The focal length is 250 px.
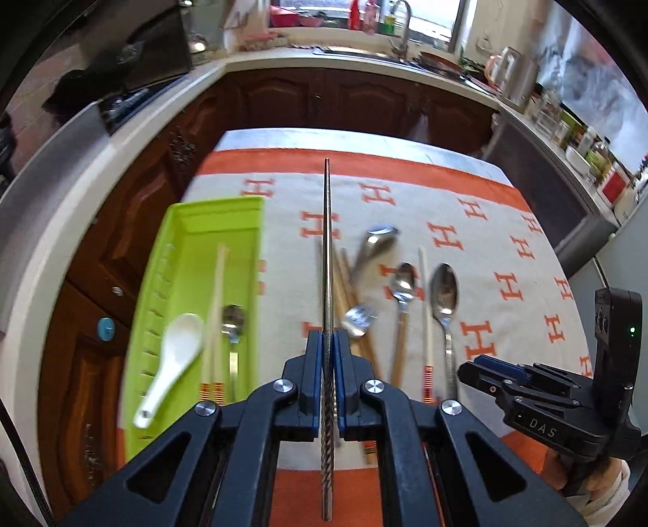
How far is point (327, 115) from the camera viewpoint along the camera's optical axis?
796 millimetres

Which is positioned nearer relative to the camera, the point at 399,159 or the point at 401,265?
the point at 401,265

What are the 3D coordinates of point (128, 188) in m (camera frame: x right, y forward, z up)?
(-0.338, 0.315, 0.151)

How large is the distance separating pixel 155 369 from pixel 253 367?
11.3 cm

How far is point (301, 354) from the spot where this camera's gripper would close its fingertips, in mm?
104

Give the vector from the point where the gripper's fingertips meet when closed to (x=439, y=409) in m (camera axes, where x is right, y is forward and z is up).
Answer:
(0.037, -0.065, -0.008)

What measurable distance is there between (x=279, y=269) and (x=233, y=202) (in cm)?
9.4

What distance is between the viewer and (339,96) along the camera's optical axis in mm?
734

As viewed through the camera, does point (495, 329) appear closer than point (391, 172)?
Yes

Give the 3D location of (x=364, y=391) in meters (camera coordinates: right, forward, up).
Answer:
(0.014, 0.076, -0.039)

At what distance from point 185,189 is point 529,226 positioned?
2.615ft

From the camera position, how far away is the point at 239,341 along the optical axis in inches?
8.66

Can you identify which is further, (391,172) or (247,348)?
(391,172)

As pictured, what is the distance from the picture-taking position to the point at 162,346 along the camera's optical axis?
0.675 feet

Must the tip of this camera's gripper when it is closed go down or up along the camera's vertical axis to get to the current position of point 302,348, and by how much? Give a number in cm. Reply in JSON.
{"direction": "down", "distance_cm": 3.4}

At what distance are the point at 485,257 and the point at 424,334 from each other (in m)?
0.17

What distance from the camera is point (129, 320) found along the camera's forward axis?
33.9 cm

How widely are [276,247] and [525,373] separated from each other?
11.52 inches

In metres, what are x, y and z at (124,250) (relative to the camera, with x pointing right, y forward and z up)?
(-0.344, 0.332, 0.043)

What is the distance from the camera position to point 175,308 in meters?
0.23

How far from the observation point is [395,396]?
2.88 inches

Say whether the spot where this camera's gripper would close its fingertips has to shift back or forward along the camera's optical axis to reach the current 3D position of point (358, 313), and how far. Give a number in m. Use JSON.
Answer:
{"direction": "forward", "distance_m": 0.105}

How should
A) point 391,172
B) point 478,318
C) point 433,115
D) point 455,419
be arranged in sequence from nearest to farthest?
point 455,419 → point 478,318 → point 391,172 → point 433,115

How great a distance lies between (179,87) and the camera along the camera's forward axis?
1.366 ft

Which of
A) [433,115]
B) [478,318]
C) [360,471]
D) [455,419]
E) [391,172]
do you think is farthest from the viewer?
[433,115]

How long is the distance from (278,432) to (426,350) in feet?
0.68

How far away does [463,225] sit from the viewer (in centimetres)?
33.7
